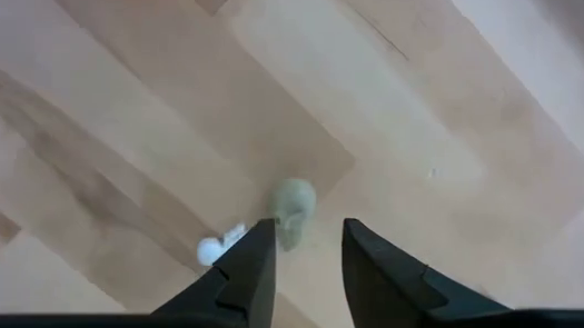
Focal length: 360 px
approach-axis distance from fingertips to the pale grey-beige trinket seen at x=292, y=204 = 7cm
